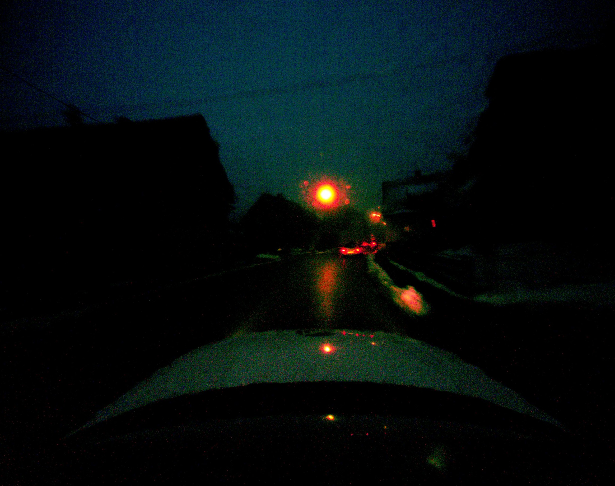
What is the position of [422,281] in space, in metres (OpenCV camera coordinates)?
(3.83, 1.35, 7.96)

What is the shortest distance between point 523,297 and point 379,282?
3760mm

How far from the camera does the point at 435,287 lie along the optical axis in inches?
273

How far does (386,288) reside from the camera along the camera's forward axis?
6.77m

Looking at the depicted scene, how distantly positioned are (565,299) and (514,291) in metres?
0.92

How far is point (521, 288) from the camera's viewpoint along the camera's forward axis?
197 inches

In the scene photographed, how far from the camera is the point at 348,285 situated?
326 inches

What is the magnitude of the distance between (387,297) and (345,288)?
1.69m

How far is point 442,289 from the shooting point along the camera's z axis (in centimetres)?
647

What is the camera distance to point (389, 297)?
5874 mm

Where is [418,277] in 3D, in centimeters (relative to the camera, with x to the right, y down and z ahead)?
(401, 133, 863)

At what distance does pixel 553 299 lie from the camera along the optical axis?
15.7ft

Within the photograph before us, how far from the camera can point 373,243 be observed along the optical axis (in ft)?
107

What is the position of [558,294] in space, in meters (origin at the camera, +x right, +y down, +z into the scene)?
(5.20, 1.11, 4.85)

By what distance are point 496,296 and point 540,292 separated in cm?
86

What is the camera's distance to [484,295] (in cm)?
514
